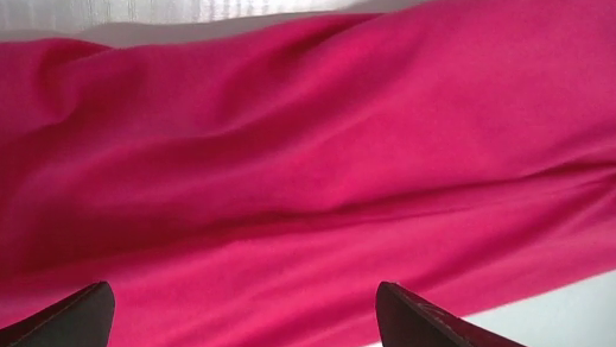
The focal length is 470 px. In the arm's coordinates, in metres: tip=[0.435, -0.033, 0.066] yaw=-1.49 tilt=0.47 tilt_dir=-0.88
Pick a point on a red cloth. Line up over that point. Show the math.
Red cloth: pixel (248, 178)
Going straight down, the gripper lands at: (198, 218)
Offset right in the picture ≈ 0.021 m
Offset up in the picture ≈ 0.013 m
Picture right, in the arm's axes = (cos(yaw), sin(yaw)) = (cos(-1.49), sin(-1.49)) = (0.081, -0.997)
Picture up, in the arm's axes = (-sin(yaw), cos(yaw)) = (0.997, 0.081)
Move = offset right · picture right + offset up · picture up = 0.021 · (0.081, -0.997) + 0.013 · (0.997, 0.081) = (0.015, -0.020) m
New position = tip + move = (0.435, -0.033) + (0.015, -0.020) = (0.450, -0.053) m
Length of the move = √(0.015² + (-0.020)²) = 0.025 m
Lined up already (within 0.02 m)? 0.025 ≥ 0.02, so no
